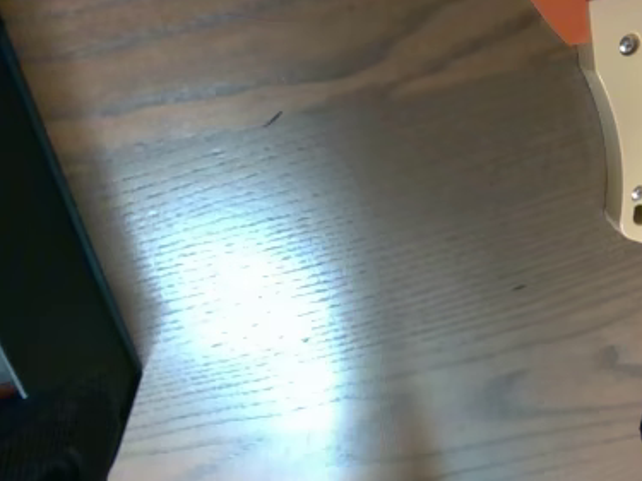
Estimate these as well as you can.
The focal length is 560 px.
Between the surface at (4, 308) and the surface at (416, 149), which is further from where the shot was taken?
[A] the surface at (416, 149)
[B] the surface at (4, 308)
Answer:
A
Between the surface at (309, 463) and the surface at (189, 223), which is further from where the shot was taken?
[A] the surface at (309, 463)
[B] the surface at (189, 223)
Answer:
A
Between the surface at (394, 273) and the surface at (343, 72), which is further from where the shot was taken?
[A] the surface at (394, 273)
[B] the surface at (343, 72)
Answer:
A
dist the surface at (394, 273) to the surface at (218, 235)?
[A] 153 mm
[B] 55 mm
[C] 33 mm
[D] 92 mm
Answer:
D
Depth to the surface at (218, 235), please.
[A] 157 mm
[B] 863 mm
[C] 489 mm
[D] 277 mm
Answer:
D
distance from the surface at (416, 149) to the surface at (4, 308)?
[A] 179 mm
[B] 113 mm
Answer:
A
